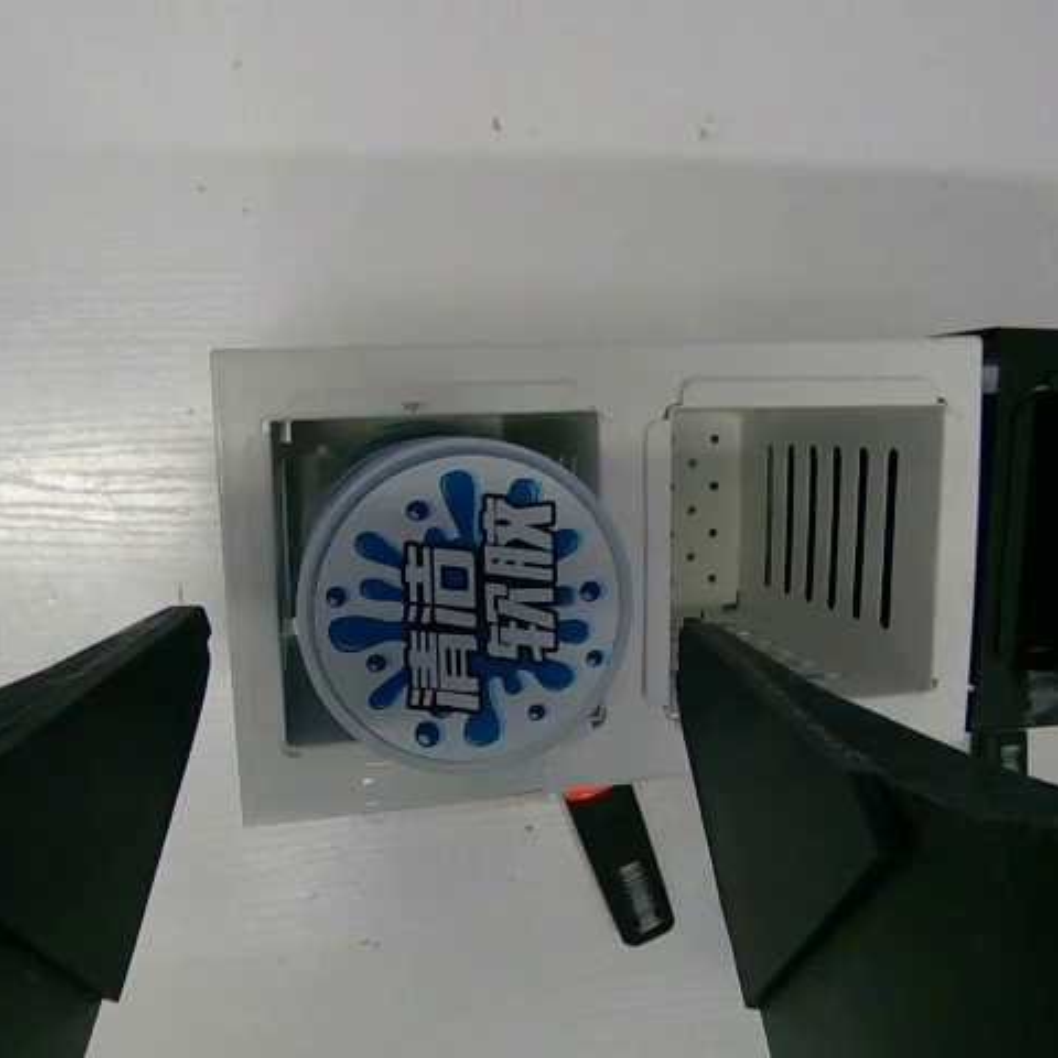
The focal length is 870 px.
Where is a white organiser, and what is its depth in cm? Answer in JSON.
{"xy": [787, 486], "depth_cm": 28.7}
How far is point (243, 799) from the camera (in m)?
0.195
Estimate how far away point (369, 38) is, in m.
0.302
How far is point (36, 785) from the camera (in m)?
0.093
